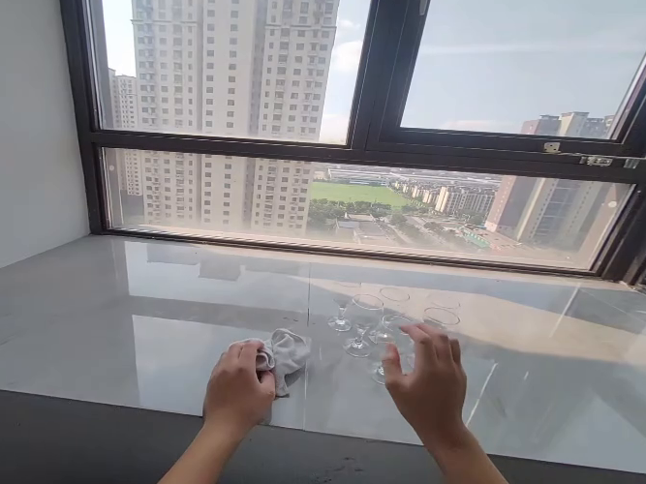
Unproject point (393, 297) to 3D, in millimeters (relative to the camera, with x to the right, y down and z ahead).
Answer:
(125, 133, 594)

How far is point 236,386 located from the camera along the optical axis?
0.417 metres

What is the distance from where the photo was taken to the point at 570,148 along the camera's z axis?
957 mm

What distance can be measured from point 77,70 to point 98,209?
581mm

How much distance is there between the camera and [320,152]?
0.988 meters

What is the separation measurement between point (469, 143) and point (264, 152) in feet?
2.297

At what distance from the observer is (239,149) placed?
1030 millimetres

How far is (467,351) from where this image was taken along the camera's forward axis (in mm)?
647

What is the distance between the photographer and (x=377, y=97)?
31.59 inches

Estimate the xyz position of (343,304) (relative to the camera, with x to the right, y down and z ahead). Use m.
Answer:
(0.038, 0.164, 0.643)

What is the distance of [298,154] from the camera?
1025 mm

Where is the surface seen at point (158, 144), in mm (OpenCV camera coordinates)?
(-585, -458, 960)

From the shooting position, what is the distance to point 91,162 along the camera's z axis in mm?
876

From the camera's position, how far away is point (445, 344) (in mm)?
408
